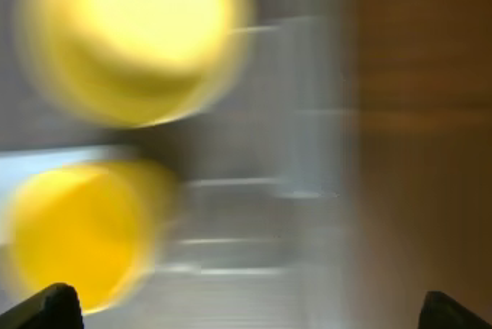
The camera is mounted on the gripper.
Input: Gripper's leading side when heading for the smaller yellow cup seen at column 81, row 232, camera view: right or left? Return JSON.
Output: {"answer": "left"}
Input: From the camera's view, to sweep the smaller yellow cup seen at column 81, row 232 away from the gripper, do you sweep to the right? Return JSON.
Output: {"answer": "no"}
